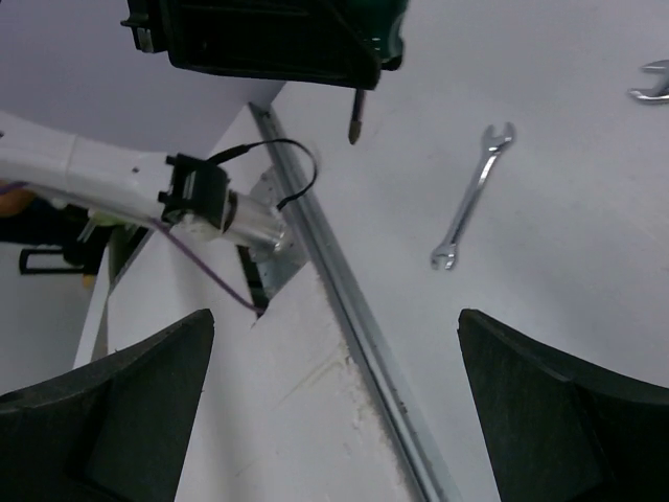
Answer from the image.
<question>Would you say the small wrench @ (493,143) is left or right of the gripper?</question>
<answer>Should be right.</answer>
<question>remaining end effector advance to the small wrench @ (493,143)?</question>
<answer>Still 25 cm.</answer>
